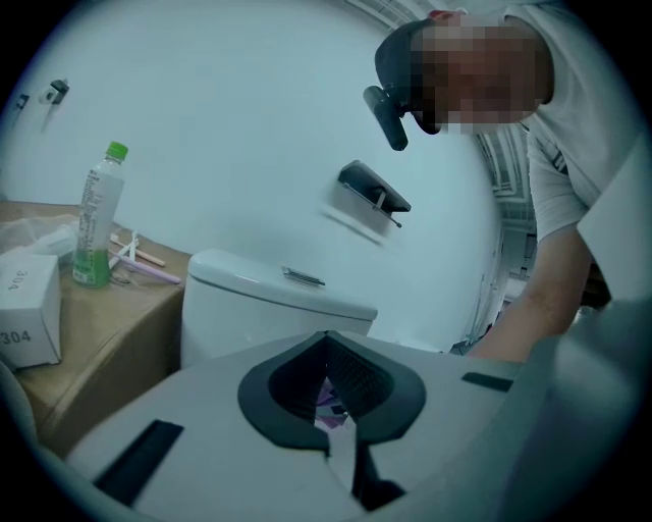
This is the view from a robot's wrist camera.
- Depth difference? the surface at [226, 158] vs. the tank located at [270, 307].
- 12.1 cm
- Of the surface at [408, 330] and the surface at [259, 293], which has the smaller depth?
- the surface at [259, 293]
- Is the surface at [234, 239] less than 80 cm away from where the picture was taken?
- yes
- If you measured from the camera, would the surface at [347, 359] or the surface at [231, 327] be closer?
- the surface at [347, 359]
- How far back from the lens is the surface at [252, 142]?
- 36.2 cm
- Next, the distance between the surface at [408, 330] and the tank located at [270, 307].
- 90.0 cm
